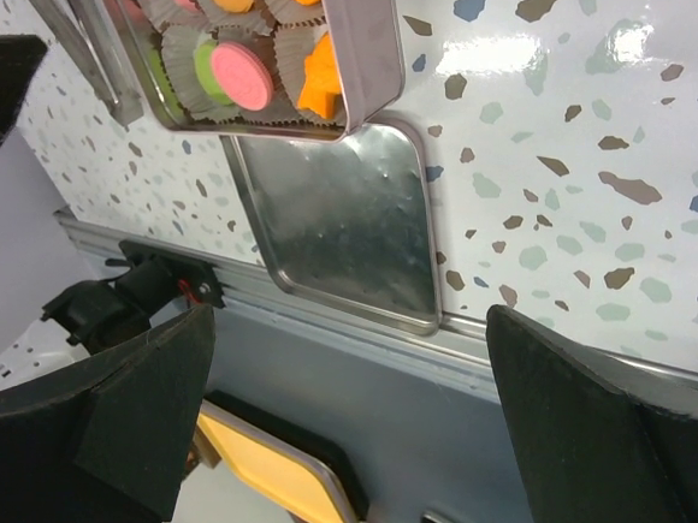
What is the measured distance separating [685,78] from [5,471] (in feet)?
0.843

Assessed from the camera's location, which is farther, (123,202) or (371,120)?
(123,202)

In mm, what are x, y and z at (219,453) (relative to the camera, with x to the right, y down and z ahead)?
(-243, 362, 889)

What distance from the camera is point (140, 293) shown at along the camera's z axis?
577mm

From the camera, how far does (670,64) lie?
7.83 inches

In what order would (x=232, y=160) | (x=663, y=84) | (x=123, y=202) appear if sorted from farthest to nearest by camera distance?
1. (x=123, y=202)
2. (x=232, y=160)
3. (x=663, y=84)

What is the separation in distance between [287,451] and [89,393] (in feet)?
2.090

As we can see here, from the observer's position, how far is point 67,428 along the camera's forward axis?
0.245 ft

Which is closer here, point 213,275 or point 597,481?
point 597,481

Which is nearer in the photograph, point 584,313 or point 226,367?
point 584,313

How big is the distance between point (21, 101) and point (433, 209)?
29.0cm

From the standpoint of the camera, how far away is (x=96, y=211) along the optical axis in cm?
67.6

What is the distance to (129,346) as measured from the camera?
0.106 m

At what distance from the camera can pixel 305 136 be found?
10.76 inches

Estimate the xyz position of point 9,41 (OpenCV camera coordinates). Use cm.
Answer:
(-22.1, -14.3, 30.6)

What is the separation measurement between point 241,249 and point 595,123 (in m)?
0.365

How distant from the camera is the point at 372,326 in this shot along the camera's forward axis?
17.43 inches

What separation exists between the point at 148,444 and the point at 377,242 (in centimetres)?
28.0

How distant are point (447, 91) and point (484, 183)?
59mm

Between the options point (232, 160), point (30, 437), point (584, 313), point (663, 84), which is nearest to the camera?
point (30, 437)

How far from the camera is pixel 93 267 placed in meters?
0.826

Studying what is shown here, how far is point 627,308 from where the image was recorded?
282 mm

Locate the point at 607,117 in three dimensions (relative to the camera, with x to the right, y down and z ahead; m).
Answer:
(0.125, -0.070, 0.226)
